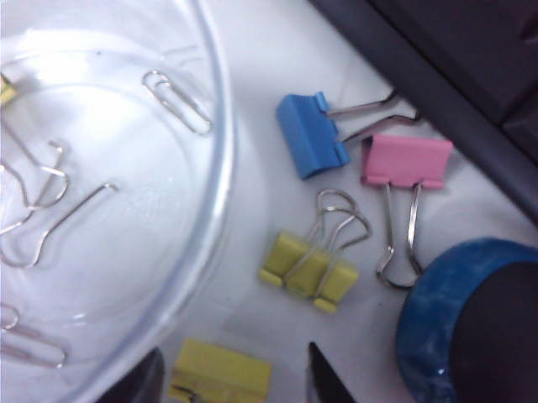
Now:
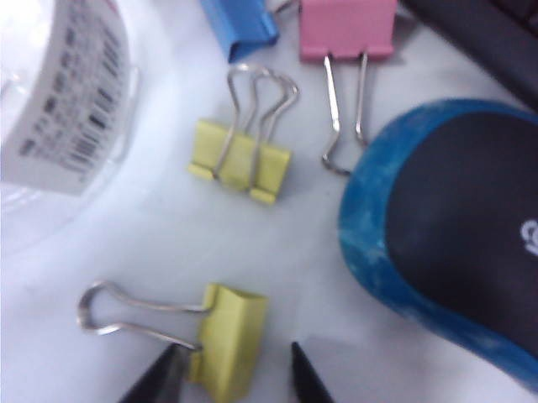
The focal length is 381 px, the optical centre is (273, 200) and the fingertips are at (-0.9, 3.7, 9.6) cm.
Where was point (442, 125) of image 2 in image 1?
[498, 269]
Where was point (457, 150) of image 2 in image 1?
[513, 296]
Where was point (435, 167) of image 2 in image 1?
[494, 309]
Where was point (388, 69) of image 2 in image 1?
[435, 197]
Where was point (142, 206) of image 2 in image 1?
[211, 302]
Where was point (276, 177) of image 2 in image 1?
[342, 291]
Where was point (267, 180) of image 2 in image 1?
[333, 292]
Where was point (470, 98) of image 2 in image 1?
[515, 242]
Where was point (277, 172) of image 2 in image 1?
[344, 287]
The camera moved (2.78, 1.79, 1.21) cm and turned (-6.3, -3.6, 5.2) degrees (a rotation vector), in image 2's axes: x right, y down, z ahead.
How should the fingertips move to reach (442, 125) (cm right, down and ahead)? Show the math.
Match in image 1: (498, 269)
Lens distortion: small
Corrected for the turn = (498, 269) rotated by (6.3, 3.6, -5.2) degrees = (532, 206)
Shift in x = 532 - 442 = 90 px
Pixels from centre = 532 - 273 = 259 px
Depth = (focal length * move right - pixels from centre * move ahead) / shift = (381 * 2.78 - 259 * 1.21) / 90 = (1059.18 - 313.39) / 90 = 745.79 / 90 = 8.3 cm
Right of the camera = (x - centre x) * depth / focal length = (442 - 273) * 8.3 / 381 = 3.7 cm
Down from the camera = (y - centre y) * depth / focal length = (125 - 200) * 8.3 / 381 = -1.6 cm
Offset = (right, down, depth) - fingertips = (3.7, -1.6, 8.3) - (-0.9, 3.7, 9.6) = (4.6, -5.3, -1.3) cm
Would closing now pinch that exact spot? no
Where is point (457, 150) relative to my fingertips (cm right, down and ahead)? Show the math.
Match in image 1: (513, 296)
Lens distortion: small
Corrected for the turn = (513, 296) rotated by (6.3, 3.6, -5.2) degrees = (549, 232)
Shift in x = 549 - 457 = 92 px
Pixels from centre = 549 - 273 = 276 px
Depth = (focal length * move right - pixels from centre * move ahead) / shift = (381 * 2.78 - 276 * 1.21) / 92 = (1059.18 - 333.96) / 92 = 725.22 / 92 = 7.9 cm
Right of the camera = (x - centre x) * depth / focal length = (457 - 273) * 7.9 / 381 = 3.8 cm
Down from the camera = (y - centre y) * depth / focal length = (150 - 200) * 7.9 / 381 = -1.0 cm
Offset = (right, down, depth) - fingertips = (3.8, -1.0, 7.9) - (-0.9, 3.7, 9.6) = (4.7, -4.7, -1.7) cm
Would closing now pinch that exact spot? no
